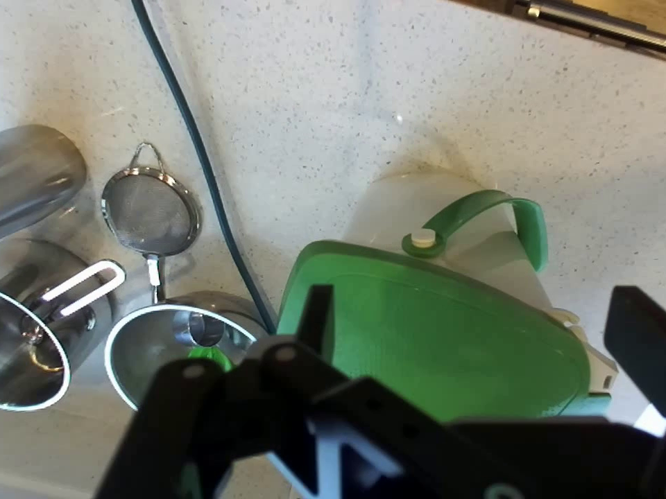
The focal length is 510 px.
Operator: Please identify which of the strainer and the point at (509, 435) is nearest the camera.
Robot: the point at (509, 435)
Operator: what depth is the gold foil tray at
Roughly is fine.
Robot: I can't spot any gold foil tray.
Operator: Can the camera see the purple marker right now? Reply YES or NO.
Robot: NO
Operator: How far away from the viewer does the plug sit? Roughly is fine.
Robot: I don't see any plug in this image.
